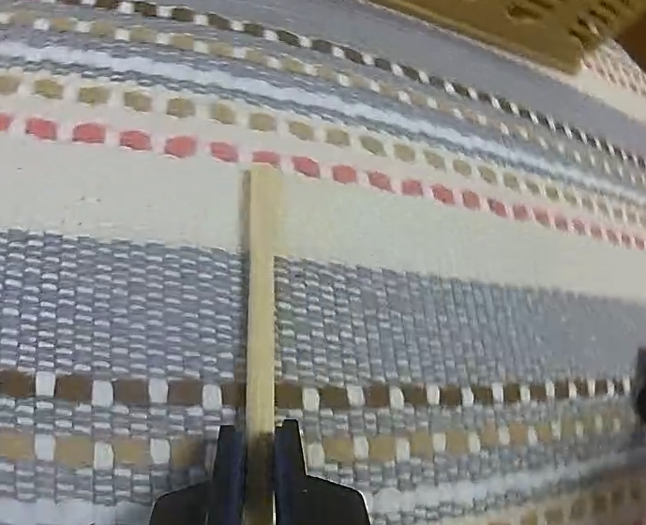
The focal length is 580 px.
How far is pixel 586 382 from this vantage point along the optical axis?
7.50 inches

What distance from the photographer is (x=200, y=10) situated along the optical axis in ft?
0.59

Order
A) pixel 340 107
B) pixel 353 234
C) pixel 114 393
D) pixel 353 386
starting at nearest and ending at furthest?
1. pixel 114 393
2. pixel 353 386
3. pixel 353 234
4. pixel 340 107

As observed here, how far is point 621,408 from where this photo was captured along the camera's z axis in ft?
0.64

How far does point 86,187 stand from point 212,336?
4.9 cm

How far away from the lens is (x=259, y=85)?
6.89 inches

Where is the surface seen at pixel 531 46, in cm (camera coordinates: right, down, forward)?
(10.7, -11.0, 26.5)

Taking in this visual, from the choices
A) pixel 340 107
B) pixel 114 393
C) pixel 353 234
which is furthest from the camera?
pixel 340 107

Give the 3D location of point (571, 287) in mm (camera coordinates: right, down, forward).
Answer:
(96, 8, 207)

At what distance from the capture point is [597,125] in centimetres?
28.0

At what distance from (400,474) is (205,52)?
137mm

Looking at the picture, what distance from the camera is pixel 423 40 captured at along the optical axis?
231 mm

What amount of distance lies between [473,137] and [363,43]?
55 mm

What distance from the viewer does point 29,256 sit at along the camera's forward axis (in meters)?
0.12

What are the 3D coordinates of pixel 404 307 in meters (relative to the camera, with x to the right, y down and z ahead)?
(0.023, 0.013, 0.164)

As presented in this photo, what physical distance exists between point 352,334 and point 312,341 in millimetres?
12

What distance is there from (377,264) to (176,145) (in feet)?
0.21

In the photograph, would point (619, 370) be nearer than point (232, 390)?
No

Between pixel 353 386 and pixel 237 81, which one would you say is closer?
pixel 353 386

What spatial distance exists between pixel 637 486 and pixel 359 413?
0.13 meters

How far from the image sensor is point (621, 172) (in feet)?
0.89

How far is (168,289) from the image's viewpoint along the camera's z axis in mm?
133
